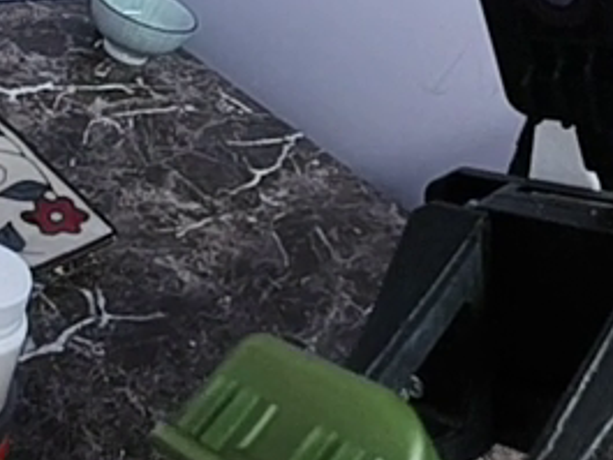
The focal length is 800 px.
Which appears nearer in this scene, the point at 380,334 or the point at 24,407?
the point at 380,334

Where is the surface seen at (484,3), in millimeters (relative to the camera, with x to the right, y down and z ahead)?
(36, -45, 153)

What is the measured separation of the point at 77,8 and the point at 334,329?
478 mm

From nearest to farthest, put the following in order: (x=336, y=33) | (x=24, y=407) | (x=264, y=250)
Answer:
(x=24, y=407)
(x=264, y=250)
(x=336, y=33)

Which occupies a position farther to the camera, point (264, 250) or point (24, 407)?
point (264, 250)

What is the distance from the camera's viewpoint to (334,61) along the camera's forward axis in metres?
0.876

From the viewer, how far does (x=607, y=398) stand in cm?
13.1

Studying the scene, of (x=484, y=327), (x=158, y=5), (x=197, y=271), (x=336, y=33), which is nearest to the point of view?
(x=484, y=327)

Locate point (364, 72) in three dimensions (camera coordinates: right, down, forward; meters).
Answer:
(0.064, -0.173, 0.864)

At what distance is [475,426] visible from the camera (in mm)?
199

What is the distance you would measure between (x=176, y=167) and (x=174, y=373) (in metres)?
0.235

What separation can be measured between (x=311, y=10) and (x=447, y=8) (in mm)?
162

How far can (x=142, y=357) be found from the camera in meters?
0.468

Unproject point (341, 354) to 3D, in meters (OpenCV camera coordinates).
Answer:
(0.024, 0.089, 0.559)

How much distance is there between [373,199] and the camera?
30.75 inches

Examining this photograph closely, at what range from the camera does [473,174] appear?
0.208 m

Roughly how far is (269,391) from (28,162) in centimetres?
47.4

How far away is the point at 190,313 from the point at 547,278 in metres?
0.371

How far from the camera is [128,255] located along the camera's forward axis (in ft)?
1.765

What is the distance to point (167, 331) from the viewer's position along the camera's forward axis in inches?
19.57

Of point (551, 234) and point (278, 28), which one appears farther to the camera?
point (278, 28)

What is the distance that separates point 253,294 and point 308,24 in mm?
420

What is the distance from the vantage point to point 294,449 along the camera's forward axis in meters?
0.099
